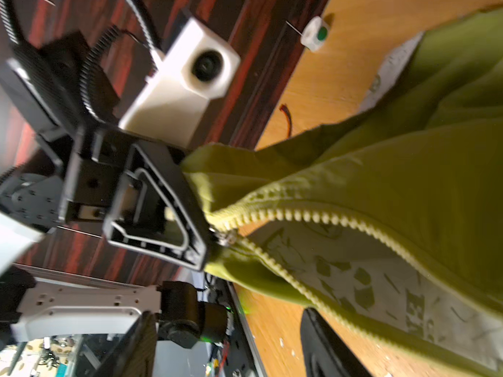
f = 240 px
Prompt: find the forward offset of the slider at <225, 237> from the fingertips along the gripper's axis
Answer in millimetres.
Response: roughly 30 millimetres

